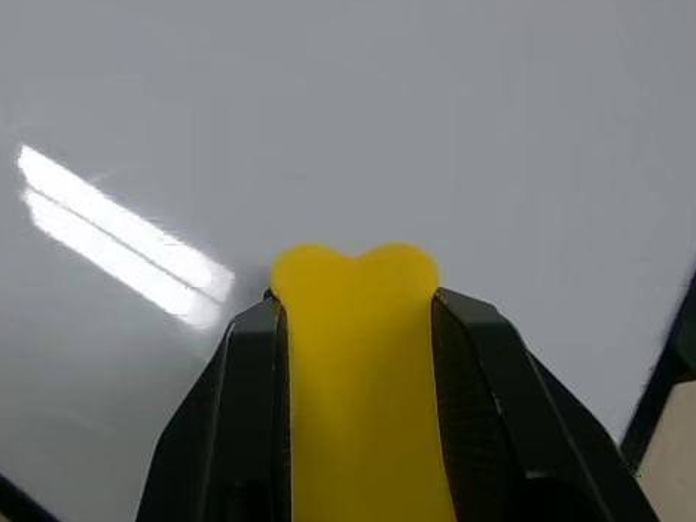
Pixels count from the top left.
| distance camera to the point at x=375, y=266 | 10.4cm. |
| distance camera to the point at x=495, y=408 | 6.9cm. |
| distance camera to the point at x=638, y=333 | 12.9cm. |
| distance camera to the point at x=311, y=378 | 9.3cm. |
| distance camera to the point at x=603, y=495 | 6.3cm. |
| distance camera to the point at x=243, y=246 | 13.0cm. |
